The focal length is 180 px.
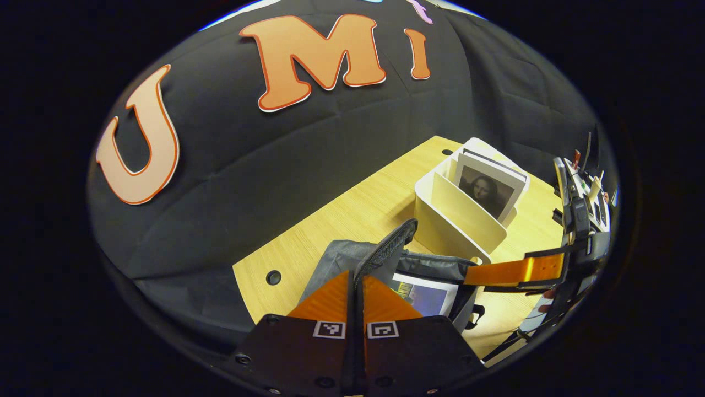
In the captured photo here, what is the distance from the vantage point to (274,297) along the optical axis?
0.398 meters

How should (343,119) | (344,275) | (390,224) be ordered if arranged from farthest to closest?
(390,224) > (343,119) > (344,275)

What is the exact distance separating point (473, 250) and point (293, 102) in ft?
1.645

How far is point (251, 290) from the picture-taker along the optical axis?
1.372 feet

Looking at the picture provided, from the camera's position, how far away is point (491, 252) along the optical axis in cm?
35.0

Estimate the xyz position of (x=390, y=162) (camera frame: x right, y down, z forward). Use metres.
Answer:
(0.162, -0.190, 0.710)

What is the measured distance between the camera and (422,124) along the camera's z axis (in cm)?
68.9

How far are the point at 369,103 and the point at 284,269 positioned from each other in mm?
613

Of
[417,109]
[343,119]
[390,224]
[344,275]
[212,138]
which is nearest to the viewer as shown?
[344,275]

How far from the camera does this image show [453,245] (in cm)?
31.8

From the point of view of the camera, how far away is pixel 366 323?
69mm

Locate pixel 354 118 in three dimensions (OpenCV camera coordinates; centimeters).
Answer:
(0.8, -26.8, 44.8)

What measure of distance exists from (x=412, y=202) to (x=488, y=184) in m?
0.279

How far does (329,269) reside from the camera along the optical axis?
1.344 ft

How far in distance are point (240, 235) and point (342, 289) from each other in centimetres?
47.0

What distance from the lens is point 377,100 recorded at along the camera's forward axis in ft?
1.473

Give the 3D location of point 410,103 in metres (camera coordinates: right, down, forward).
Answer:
(0.223, -0.427, 0.550)

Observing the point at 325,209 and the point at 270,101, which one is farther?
the point at 325,209

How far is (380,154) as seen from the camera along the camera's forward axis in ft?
2.080

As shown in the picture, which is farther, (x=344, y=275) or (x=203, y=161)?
(x=203, y=161)

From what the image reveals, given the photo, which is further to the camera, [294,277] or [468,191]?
[294,277]

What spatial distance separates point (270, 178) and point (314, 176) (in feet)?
0.443

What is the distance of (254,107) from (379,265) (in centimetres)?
37.2
